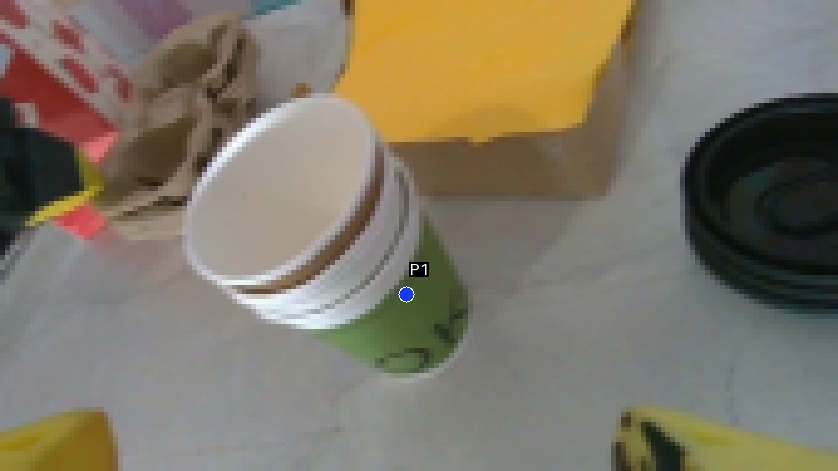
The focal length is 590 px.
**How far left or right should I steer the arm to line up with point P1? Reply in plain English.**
0.8 inches right or so.

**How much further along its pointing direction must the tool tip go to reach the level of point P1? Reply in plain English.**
5.3 inches from the fingertips.

